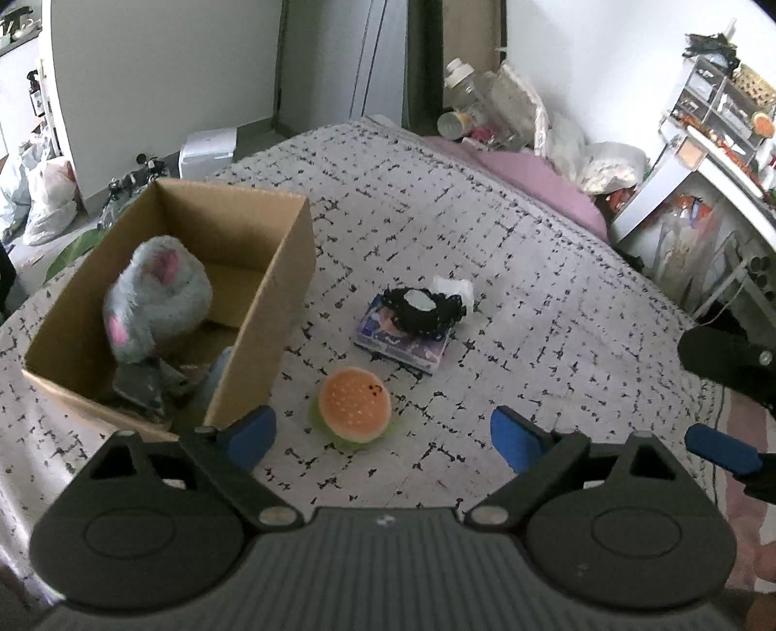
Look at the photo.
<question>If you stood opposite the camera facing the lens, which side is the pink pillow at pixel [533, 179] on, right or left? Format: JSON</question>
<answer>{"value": "left"}</answer>
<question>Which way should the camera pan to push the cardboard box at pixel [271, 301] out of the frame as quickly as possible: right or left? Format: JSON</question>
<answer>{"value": "right"}</answer>
